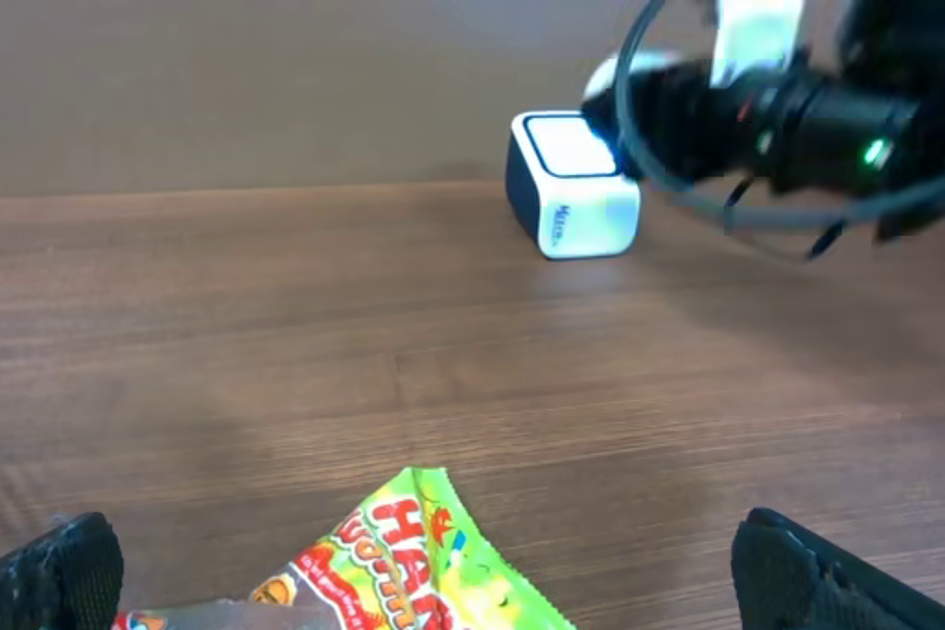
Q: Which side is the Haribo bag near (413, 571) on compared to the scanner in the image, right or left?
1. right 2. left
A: 2
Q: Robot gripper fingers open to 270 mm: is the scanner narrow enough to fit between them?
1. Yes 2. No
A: 1
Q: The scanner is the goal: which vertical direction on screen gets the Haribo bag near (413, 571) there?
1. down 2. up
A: 2
